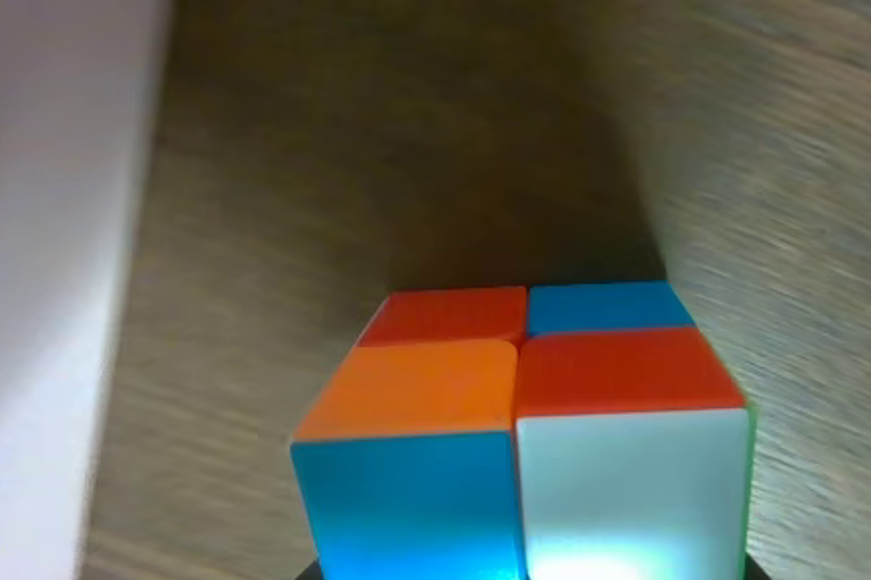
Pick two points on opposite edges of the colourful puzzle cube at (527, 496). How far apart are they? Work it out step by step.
True size ≈ 4.8 cm
Edges: (304, 496), (747, 496)
Apparent size = 747 − 304 = 443 px
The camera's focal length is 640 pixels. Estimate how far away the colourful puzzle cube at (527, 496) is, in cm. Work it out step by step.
Distance from the camera = focal length × true size / apparent size = 640 × 4.8 / 443 = 6.9 cm
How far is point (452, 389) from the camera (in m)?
0.076
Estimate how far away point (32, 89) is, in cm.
10.1
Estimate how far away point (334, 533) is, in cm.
7.1
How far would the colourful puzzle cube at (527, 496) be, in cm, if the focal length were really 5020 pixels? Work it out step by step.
Distance from the camera = focal length × true size / apparent size = 5020 × 4.8 / 443 = 54.4 cm
